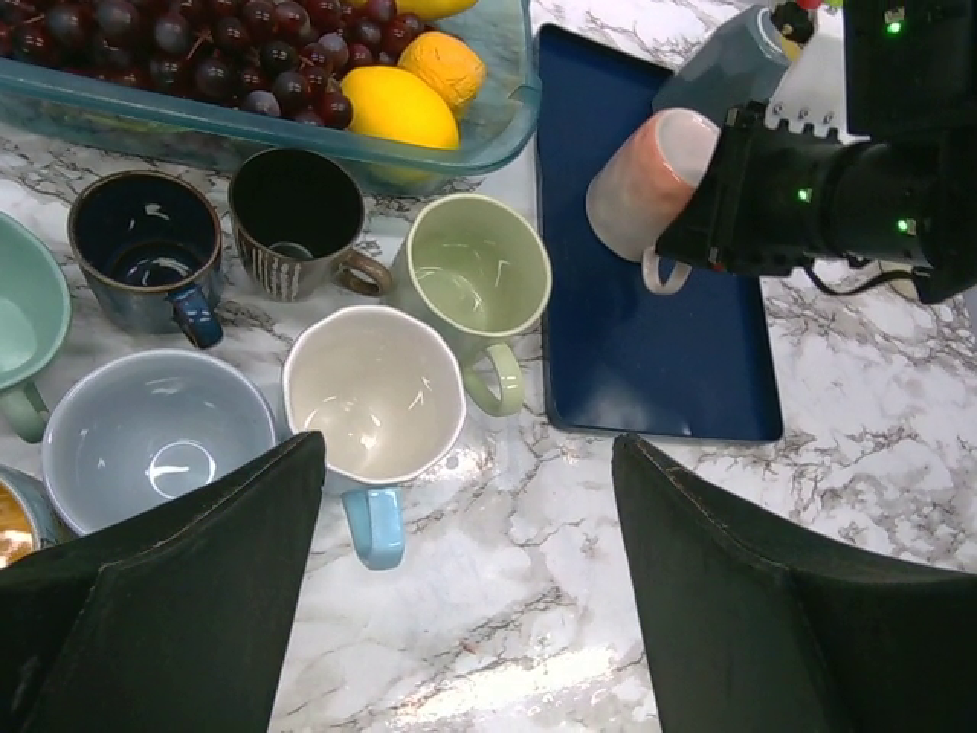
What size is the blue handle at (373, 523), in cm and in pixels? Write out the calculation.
True size ≈ 3.5 cm
Endpoints: (370, 489), (379, 568)
Size in pixels = √((379 - 370)² + (568 - 489)²) = 80 px
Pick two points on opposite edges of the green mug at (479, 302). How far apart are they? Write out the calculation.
True size ≈ 8.2 cm
Endpoints: (394, 281), (538, 318)
Size in pixels = √((538 - 394)² + (318 - 281)²) = 149 px
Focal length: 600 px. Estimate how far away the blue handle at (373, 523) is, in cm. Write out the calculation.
Distance from the camera = focal length · true size / size in pixels = 600 · 3.5 / 80 = 26.2 cm
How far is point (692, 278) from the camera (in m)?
0.516
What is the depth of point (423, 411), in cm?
30.1
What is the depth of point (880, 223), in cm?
28.1
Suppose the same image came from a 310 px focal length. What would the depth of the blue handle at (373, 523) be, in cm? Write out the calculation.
Distance from the camera = focal length · true size / size in pixels = 310 · 3.5 / 80 = 13.6 cm
